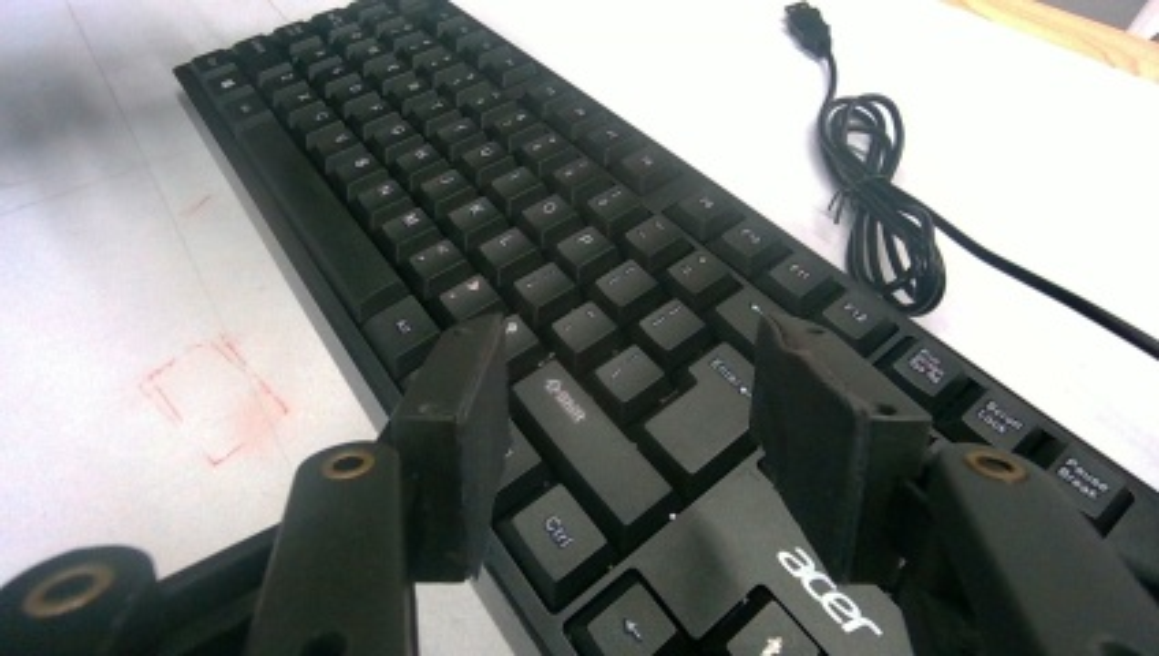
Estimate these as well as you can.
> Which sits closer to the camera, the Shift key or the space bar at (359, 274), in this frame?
the Shift key
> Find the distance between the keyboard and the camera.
7.8 in
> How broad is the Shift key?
0.7 in
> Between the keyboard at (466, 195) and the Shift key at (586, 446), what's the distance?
3.9 in
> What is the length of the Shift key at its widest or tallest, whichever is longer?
1.9 in
